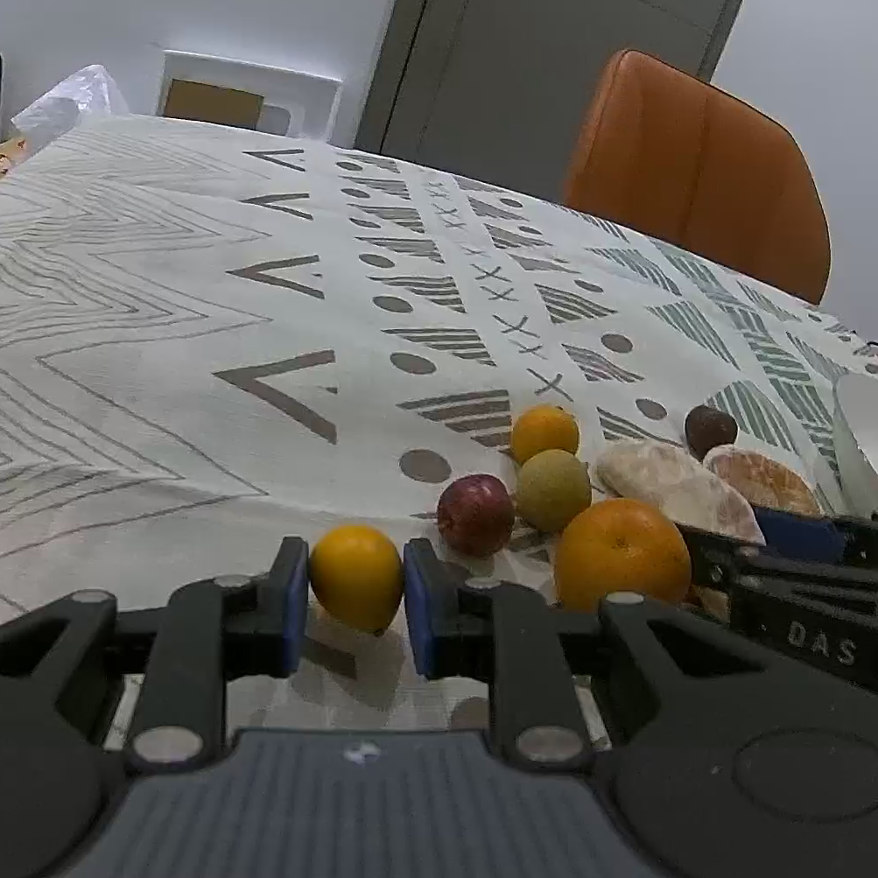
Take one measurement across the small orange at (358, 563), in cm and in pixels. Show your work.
Actual size ≈ 2.3 cm
Opposite edges: (344, 625), (368, 526)
Size in the image = √((368 − 344)² + (625 − 526)²) = 102 px
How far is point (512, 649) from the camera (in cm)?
8.1
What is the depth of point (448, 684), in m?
0.160
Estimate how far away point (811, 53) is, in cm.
108.9
